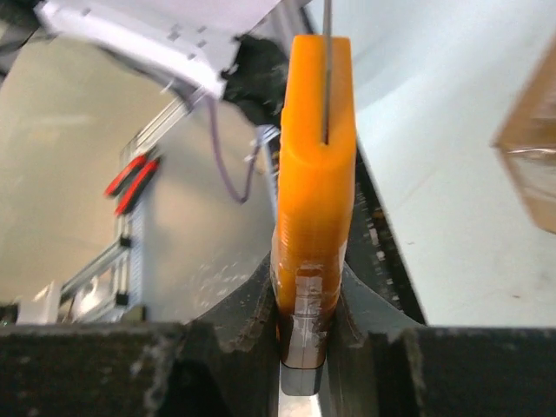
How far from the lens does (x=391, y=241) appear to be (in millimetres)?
398

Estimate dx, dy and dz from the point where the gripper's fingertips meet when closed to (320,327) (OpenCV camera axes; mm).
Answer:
(0, 11, -58)

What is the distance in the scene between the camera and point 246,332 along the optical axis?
0.070m

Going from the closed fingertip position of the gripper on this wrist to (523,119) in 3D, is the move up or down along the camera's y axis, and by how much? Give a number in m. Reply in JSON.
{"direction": "up", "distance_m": 0.063}

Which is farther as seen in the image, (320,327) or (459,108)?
(459,108)

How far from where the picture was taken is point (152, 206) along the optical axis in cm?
78.4

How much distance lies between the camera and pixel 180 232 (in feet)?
2.229

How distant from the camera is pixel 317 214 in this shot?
0.213ft

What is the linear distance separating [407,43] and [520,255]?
301 millimetres

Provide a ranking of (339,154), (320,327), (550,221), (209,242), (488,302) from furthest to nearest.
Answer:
(209,242) → (488,302) → (550,221) → (320,327) → (339,154)

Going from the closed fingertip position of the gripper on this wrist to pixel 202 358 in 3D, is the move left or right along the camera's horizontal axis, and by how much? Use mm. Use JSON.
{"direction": "left", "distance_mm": 18}

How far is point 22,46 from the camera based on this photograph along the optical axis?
2.166ft

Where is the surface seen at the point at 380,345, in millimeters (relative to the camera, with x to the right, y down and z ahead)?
(12, 15, 41)

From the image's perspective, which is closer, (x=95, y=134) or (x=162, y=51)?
(x=162, y=51)

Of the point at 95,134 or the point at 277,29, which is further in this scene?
the point at 95,134

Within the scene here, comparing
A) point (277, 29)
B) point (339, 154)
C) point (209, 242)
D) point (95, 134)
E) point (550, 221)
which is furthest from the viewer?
point (95, 134)

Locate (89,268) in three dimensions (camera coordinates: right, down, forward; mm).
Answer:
(-406, 129, 835)

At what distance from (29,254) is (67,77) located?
2.615 ft

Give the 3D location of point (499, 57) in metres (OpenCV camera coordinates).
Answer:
(0.232, -0.158, 0.374)

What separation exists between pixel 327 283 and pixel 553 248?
0.302 metres

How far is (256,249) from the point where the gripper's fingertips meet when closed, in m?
0.382

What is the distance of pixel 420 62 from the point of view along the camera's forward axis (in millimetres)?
442

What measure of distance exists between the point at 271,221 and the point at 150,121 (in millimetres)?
570

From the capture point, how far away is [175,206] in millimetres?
720

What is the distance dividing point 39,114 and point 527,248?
51.21 inches

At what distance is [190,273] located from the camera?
61.7 cm

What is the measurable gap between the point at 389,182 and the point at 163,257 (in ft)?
1.462
